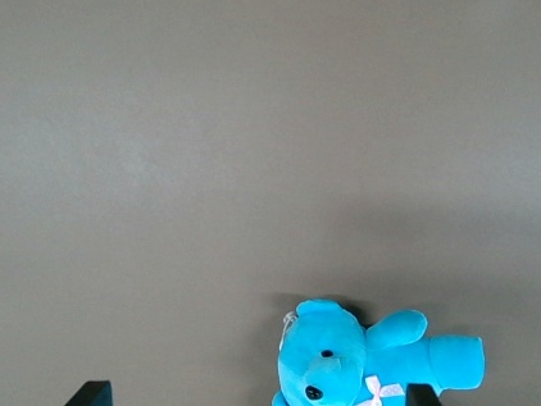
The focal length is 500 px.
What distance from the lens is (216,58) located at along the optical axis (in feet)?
1.874

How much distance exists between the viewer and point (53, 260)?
581mm

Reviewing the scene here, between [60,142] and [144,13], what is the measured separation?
17.5cm

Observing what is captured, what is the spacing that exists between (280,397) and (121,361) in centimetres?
19.2

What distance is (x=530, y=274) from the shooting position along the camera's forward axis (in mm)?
562

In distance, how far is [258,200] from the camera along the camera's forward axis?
0.570 meters

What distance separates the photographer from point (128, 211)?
1.892ft

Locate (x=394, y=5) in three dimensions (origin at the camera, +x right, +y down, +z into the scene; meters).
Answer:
(0.141, -0.224, 0.568)

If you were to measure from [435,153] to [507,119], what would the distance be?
0.297 feet

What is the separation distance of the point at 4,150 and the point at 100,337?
0.242m

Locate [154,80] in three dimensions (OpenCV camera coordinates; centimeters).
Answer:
(-13.1, -13.9, 57.4)

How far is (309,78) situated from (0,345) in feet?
1.556

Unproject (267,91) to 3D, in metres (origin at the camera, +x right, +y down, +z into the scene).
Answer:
(-0.003, -0.125, 0.569)

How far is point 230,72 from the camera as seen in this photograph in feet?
1.871

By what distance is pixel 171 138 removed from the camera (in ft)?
1.882

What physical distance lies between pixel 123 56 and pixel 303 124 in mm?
217

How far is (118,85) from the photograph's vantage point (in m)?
0.576

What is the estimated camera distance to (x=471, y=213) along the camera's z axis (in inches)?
22.13
